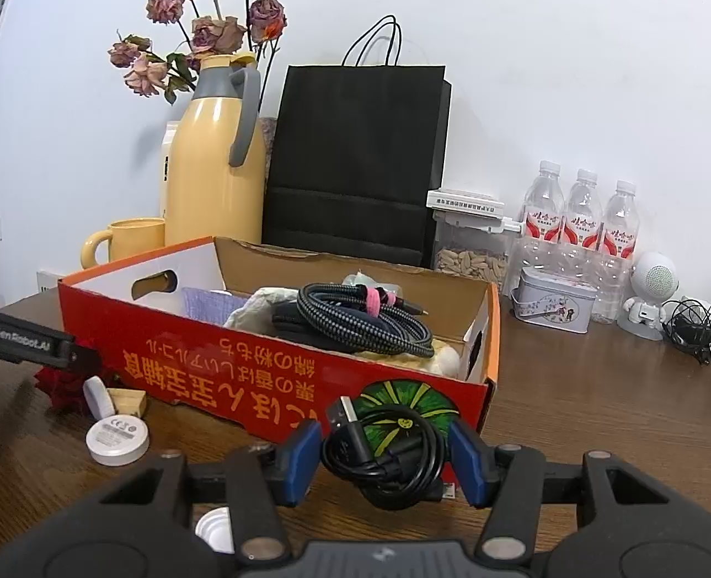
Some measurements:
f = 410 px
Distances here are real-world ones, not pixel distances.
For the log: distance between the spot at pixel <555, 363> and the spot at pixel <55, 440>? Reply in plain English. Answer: The estimated distance from the spot at pixel <55, 440> to the spot at pixel <555, 363> is 45.1 centimeters.
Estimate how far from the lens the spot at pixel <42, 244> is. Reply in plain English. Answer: Measured from the camera, the spot at pixel <42, 244> is 104.0 centimeters away.
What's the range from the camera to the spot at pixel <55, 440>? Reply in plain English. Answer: The spot at pixel <55, 440> has a depth from the camera of 19.7 centimeters.
